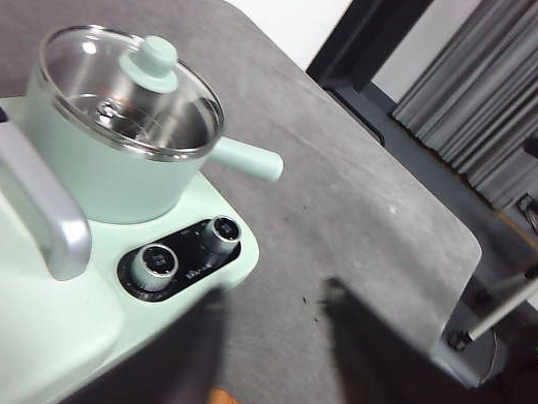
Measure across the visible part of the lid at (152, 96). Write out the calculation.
Actual span ≈ 15.7 cm
Edges: (43, 78), (221, 109)
Span in the image = sqrt((221 - 43)^2 + (109 - 78)^2) = 181 px
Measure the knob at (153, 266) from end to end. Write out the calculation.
Actual span ≈ 3.8 cm
Edges: (143, 288), (165, 244)
Span in the image = sqrt((165 - 143)^2 + (288 - 244)^2) = 49 px
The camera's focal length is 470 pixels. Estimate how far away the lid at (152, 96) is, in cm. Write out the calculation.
Distance = focal length * actual span / span in the image = 470 * 15.7 / 181 = 40.8 cm
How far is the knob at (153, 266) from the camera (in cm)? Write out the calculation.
Distance = focal length * actual span / span in the image = 470 * 3.8 / 49 = 36.4 cm
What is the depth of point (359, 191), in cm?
79.5
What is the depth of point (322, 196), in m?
0.720
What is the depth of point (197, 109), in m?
0.444
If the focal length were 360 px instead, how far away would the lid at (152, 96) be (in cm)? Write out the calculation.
Distance = focal length * actual span / span in the image = 360 * 15.7 / 181 = 31.2 cm
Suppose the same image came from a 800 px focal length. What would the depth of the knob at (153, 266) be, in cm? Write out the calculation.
Distance = focal length * actual span / span in the image = 800 * 3.8 / 49 = 62.0 cm
